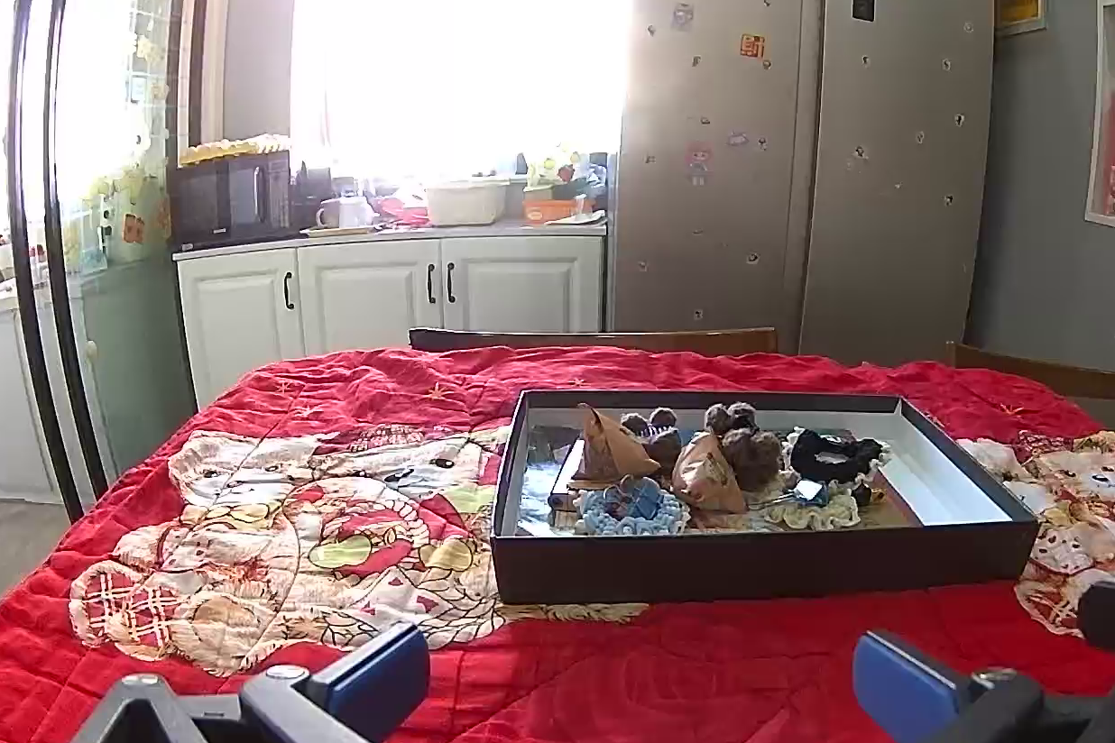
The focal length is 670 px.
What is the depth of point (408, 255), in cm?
174.6
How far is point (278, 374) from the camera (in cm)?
63.4
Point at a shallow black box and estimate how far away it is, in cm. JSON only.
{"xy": [746, 569], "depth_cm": 34.5}
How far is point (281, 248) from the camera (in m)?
1.680
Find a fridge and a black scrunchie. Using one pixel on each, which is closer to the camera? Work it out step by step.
Fridge: pixel (799, 122), depth ≈ 135.2 cm
Black scrunchie: pixel (836, 449), depth ≈ 46.3 cm
Depths: 46.3 < 135.2
Closer: black scrunchie
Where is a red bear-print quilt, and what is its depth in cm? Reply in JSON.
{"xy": [294, 527], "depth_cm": 39.4}
